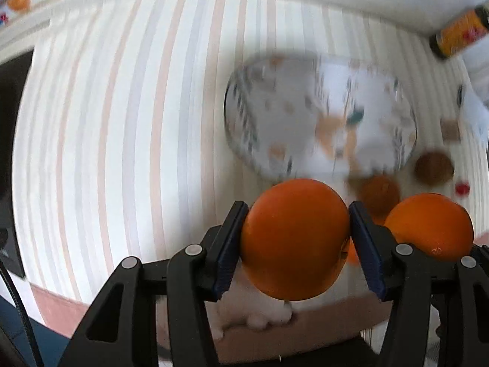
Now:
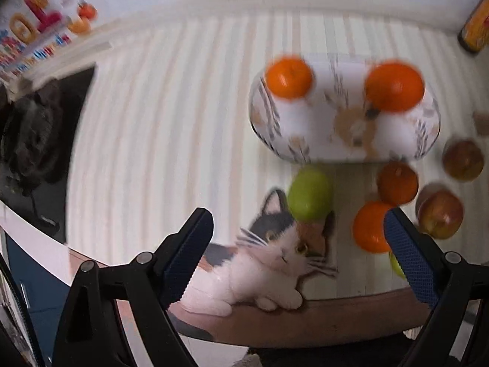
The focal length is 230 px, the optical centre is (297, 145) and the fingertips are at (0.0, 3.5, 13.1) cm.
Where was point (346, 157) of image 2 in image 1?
[329, 170]
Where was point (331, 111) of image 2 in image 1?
[312, 118]
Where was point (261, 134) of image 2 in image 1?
[236, 145]
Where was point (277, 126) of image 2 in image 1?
[254, 135]
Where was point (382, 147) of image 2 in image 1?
[363, 158]
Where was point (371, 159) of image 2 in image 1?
[353, 171]
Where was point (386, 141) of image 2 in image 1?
[367, 152]
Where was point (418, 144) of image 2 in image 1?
[396, 153]
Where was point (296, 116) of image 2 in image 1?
[275, 124]
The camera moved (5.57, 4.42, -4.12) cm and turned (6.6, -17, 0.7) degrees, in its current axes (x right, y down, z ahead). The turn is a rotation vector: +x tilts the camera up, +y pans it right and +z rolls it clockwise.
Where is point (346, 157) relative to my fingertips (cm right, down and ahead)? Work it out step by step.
In image 1: (329, 170)
Lens distortion: small
Corrected for the turn = (329, 170) rotated by (-6.6, 17, -0.7) degrees = (406, 200)
Disparity in x = 406 - 346 = 60 px
Pixels from centre = 406 - 297 = 109 px
Depth = (focal length × move right - pixels from centre × move ahead) / disparity = (230 × 5.57 - 109 × (-4.12)) / 60 = (1281.1 - (-449.08)) / 60 = 1730.18 / 60 = 28.8 cm
Right of the camera = (x - centre x) × depth / focal length = (346 - 297) × 28.8 / 230 = 6.1 cm
Down from the camera = (y - centre y) × depth / focal length = (157 - 145) × 28.8 / 230 = 1.5 cm
From the fingertips = (right, down, depth) - fingertips = (6.1, 1.5, 28.8) - (0.0, 3.5, 13.1) = (6.1, -2.0, 15.7) cm
Between the fingers? no
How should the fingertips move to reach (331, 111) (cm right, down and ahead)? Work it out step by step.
In image 1: (312, 118)
Lens distortion: small
Corrected for the turn = (312, 118) rotated by (-6.6, 17, -0.7) degrees = (384, 143)
Disparity in x = 384 - 331 = 53 px
Pixels from centre = 384 - 297 = 87 px
Depth = (focal length × move right - pixels from centre × move ahead) / disparity = (230 × 5.57 - 87 × (-4.12)) / 53 = (1281.1 - (-358.44)) / 53 = 1639.54 / 53 = 30.9 cm
Right of the camera = (x - centre x) × depth / focal length = (331 - 297) × 30.9 / 230 = 4.6 cm
Down from the camera = (y - centre y) × depth / focal length = (111 - 145) × 30.9 / 230 = -4.6 cm
From the fingertips = (right, down, depth) - fingertips = (4.6, -4.6, 30.9) - (0.0, 3.5, 13.1) = (4.6, -8.1, 17.8) cm
Between the fingers? no
